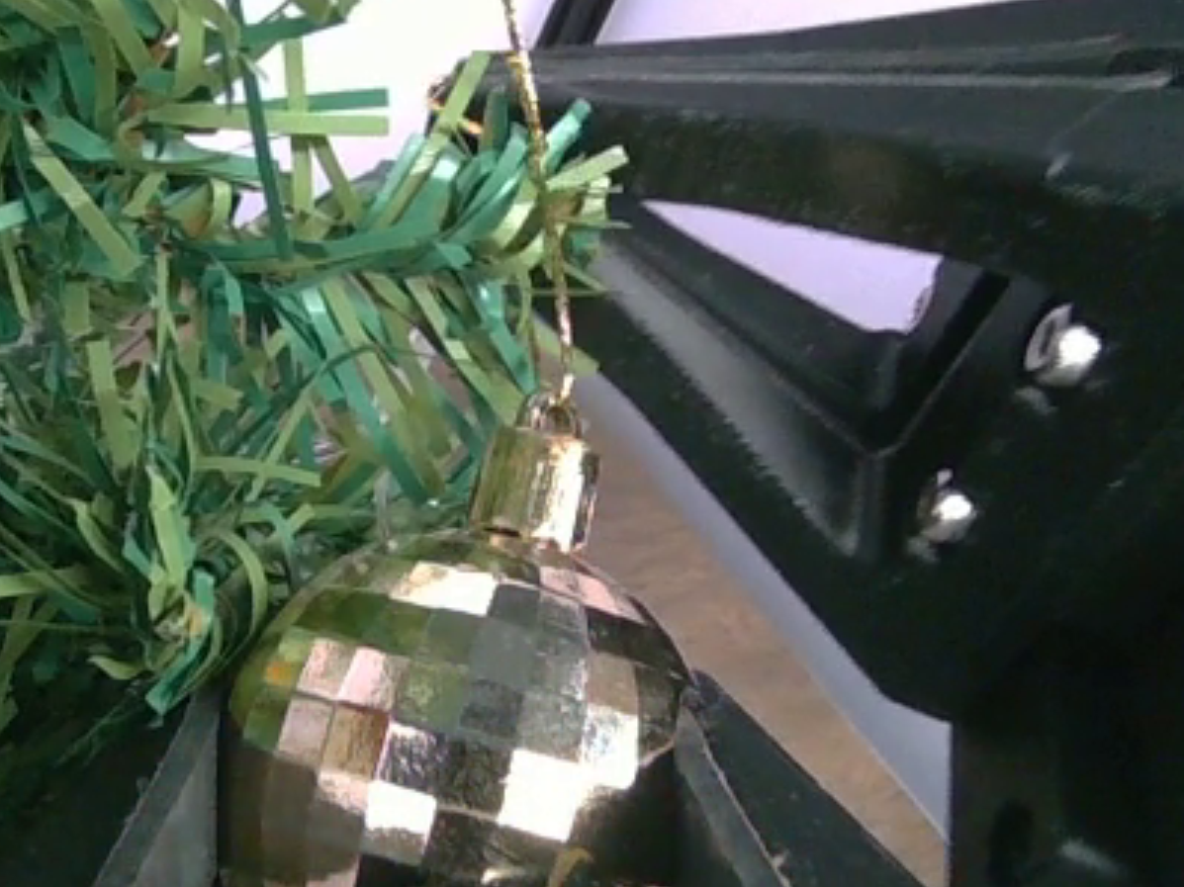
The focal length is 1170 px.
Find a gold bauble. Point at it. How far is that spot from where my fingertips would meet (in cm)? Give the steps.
Where the fingertips would meet: pixel (440, 745), depth ≈ 9.5 cm
Gold bauble: pixel (443, 817), depth ≈ 7.3 cm
Ahead = object depth - fingertip depth = 7.3 - 9.5 = -2.2 cm
Right of the fingertips ≈ 0.0 cm
Down from the fingertips ≈ -0.3 cm
Straight-line distance = √(ahead² + right² + down²) = √((-2.2)² + 0.0² + (-0.3)²) = 2.2 cm
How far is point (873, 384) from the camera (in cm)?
13.3
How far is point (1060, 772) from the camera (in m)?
0.096
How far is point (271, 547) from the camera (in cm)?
9.5
